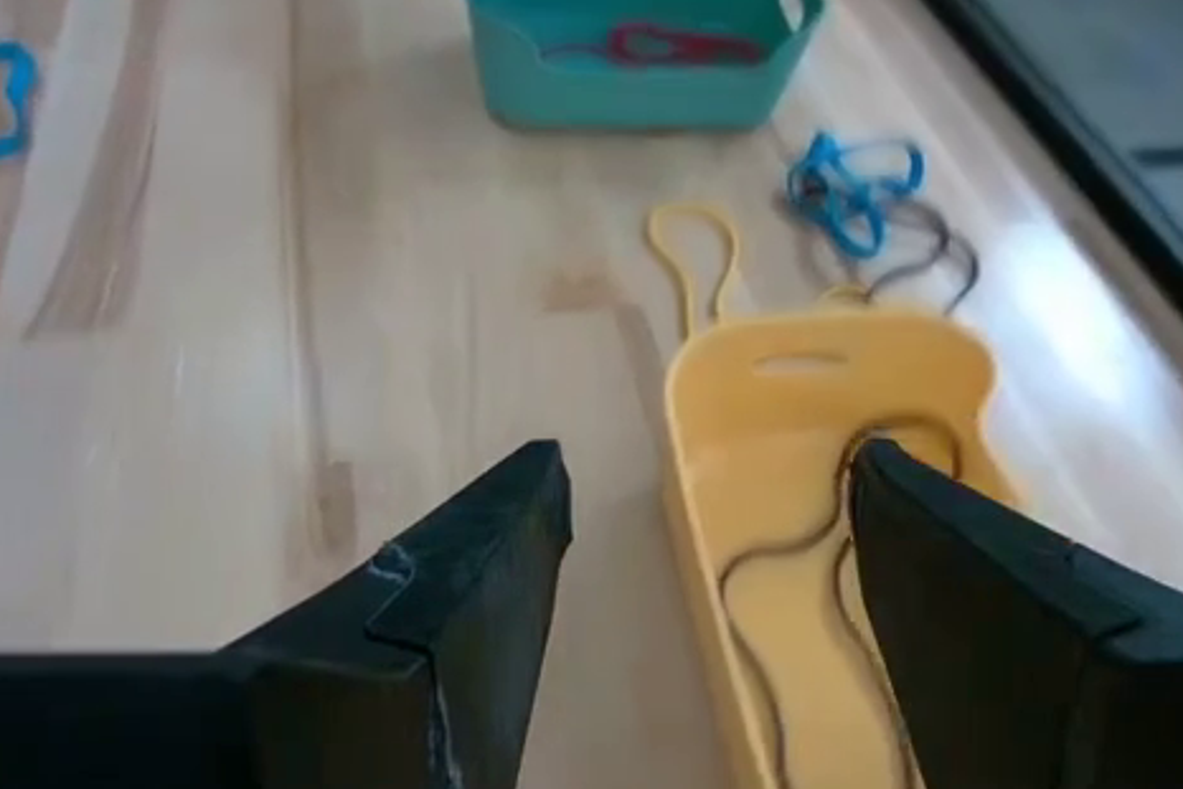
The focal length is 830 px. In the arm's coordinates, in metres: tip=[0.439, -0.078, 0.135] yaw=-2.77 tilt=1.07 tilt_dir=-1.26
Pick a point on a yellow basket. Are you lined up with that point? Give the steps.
Yellow basket: at (836, 440)
Going straight down, the gripper lands at: (622, 760)
Offset right in the picture ≈ 0.069 m
Offset up in the picture ≈ 0.099 m
Picture right, in the arm's axes = (cos(yaw), sin(yaw)) = (cos(-2.77), sin(-2.77)) = (-0.932, -0.363)
Picture up, in the arm's axes = (-sin(yaw), cos(yaw)) = (0.363, -0.932)
Move = offset right × picture right + offset up × picture up = 0.069 × (-0.932, -0.363) + 0.099 × (0.363, -0.932) = (-0.028, -0.117) m
Target = tip + move = (0.439, -0.078) + (-0.028, -0.117) = (0.411, -0.195) m
Distance to move = √((-0.028)² + (-0.117)²) = 0.120 m
Lined up (within 0.02 m)? 0.120 ≥ 0.02, so no
